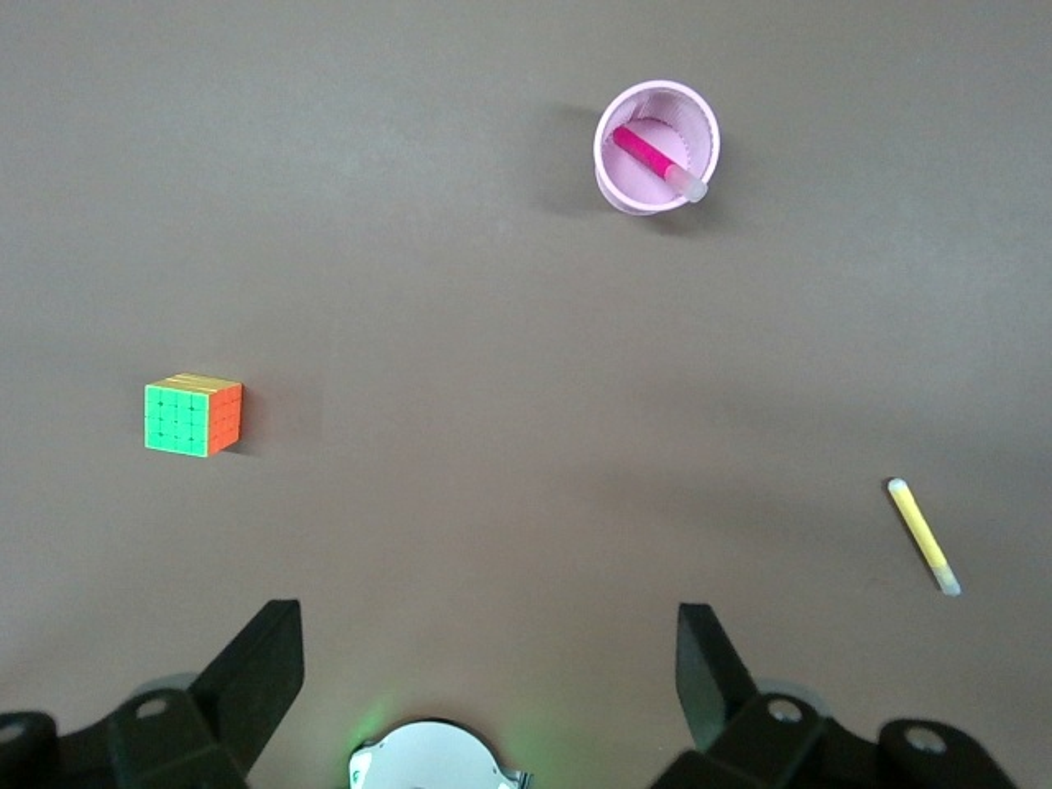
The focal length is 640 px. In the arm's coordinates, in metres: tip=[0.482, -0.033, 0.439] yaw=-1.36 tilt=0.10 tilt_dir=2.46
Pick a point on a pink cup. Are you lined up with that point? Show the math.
Pink cup: pixel (658, 152)
Going straight down, the gripper lands at: (555, 397)
Error right in the picture ≈ 0.085 m
Error up in the picture ≈ 0.202 m
Picture right, in the arm's axes = (cos(yaw), sin(yaw)) = (cos(-1.36), sin(-1.36)) = (0.209, -0.978)
Picture up, in the arm's axes = (-sin(yaw), cos(yaw)) = (0.978, 0.209)
Move = error right × picture right + error up × picture up = 0.085 × (0.209, -0.978) + 0.202 × (0.978, 0.209) = (0.215, -0.041) m
New position = tip + move = (0.482, -0.033) + (0.215, -0.041) = (0.697, -0.074) m
Length of the move = √(0.215² + (-0.041)²) = 0.219 m
Lined up (within 0.02 m)? 0.219 ≥ 0.02, so no
